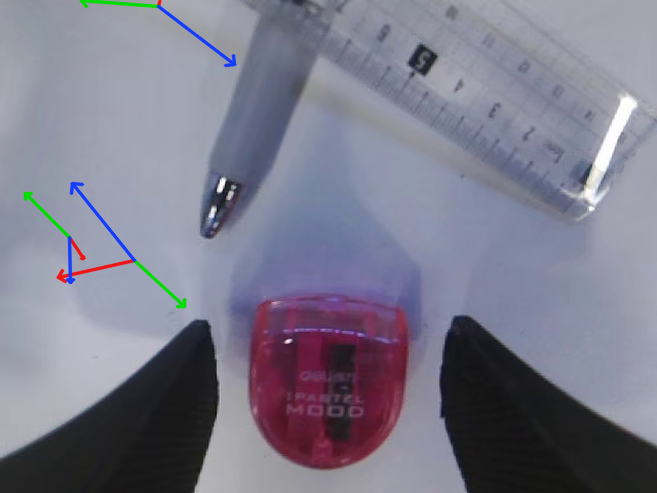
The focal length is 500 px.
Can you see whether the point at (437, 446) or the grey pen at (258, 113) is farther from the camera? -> the point at (437, 446)
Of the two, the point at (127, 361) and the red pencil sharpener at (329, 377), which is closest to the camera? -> the red pencil sharpener at (329, 377)
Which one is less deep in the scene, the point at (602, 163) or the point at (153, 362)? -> the point at (153, 362)
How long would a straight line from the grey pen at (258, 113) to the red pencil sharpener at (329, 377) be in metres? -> approx. 0.061 meters
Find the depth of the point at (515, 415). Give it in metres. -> approx. 0.079 meters
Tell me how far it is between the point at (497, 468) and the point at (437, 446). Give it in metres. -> approx. 0.059 meters
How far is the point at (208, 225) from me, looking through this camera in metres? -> approx. 0.117 meters
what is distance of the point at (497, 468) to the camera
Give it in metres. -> approx. 0.087 meters
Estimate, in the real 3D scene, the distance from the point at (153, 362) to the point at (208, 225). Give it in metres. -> approx. 0.034 meters
